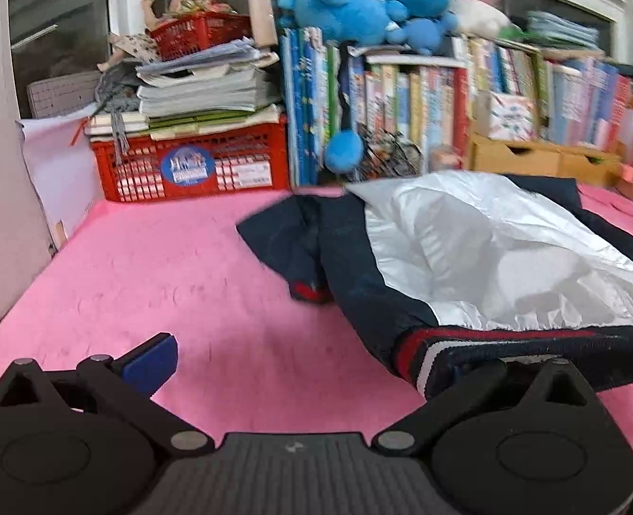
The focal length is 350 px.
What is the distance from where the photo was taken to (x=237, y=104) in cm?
48.8

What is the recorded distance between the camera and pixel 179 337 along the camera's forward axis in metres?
0.304

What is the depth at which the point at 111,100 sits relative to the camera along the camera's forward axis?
1.770 feet

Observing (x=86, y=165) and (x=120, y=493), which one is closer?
(x=120, y=493)

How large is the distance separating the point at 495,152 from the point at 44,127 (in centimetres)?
81.0

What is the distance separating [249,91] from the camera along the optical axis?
47.8 cm

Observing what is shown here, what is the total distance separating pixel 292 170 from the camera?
62.4 cm

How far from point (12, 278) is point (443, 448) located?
0.526m

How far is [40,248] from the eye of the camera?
1.353ft

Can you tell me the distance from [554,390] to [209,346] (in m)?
0.275

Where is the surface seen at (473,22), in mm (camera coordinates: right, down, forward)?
(329, -473, 550)

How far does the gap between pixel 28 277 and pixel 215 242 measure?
0.292 meters

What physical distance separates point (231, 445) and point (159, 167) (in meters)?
0.628

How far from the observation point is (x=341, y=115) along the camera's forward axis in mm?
601

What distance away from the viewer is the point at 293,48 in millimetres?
519

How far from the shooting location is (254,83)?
475mm

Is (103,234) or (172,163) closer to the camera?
(103,234)

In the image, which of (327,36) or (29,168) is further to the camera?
(327,36)

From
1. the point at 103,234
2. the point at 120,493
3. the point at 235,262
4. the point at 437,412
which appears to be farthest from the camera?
the point at 103,234

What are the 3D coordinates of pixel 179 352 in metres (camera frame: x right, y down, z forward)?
(-0.121, 0.085, 0.289)

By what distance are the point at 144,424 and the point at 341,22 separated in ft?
2.099

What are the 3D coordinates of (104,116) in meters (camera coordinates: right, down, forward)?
(-0.378, -0.255, 0.515)

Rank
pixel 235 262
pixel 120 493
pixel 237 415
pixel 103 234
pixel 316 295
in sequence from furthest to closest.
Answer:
pixel 103 234, pixel 235 262, pixel 316 295, pixel 237 415, pixel 120 493
